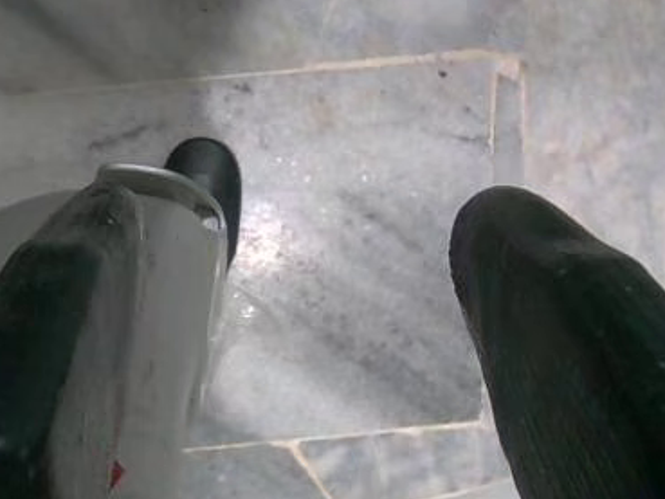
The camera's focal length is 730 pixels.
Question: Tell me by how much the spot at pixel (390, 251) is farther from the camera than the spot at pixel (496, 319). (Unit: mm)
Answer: 561

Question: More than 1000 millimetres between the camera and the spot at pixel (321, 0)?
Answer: No.

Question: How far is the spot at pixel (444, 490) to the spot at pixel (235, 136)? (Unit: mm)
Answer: 370

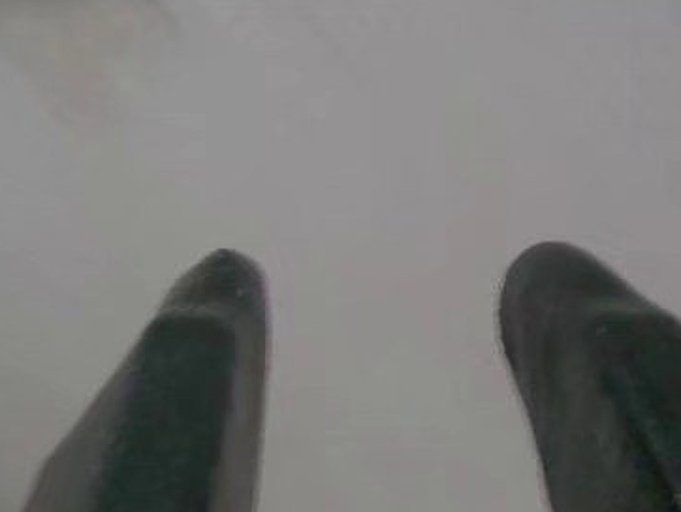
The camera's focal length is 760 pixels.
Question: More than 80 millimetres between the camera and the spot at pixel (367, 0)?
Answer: Yes.

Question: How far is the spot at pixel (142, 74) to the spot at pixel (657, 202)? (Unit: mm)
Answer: 137

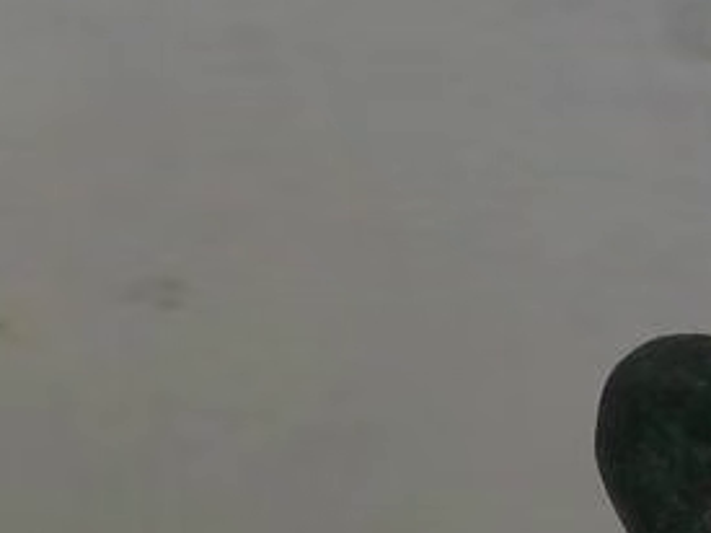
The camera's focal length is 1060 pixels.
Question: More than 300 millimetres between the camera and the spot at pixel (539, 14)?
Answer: Yes.

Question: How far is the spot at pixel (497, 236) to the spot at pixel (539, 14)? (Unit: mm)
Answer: 92

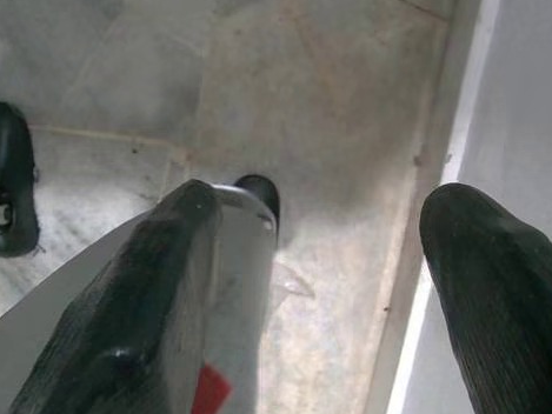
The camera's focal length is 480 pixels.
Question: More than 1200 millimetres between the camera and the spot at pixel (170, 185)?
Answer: No.

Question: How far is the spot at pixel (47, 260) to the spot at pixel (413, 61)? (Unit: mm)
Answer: 542

